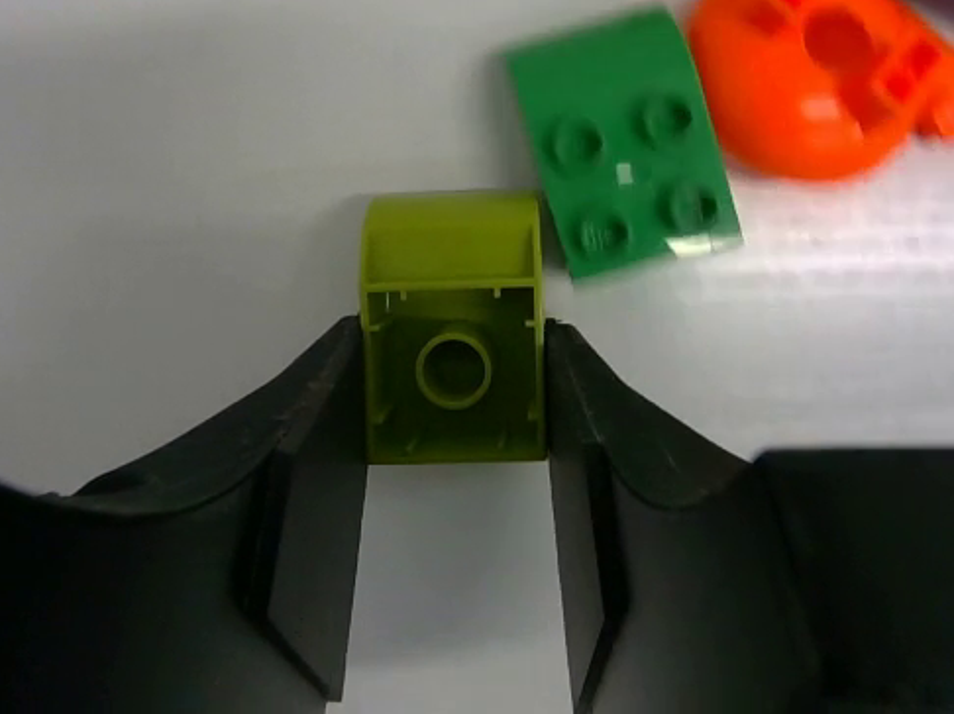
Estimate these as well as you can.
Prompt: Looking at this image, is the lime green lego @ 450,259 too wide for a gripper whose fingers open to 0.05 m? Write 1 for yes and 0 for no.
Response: 0

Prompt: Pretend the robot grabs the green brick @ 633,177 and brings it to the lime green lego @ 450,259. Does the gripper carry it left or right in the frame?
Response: left

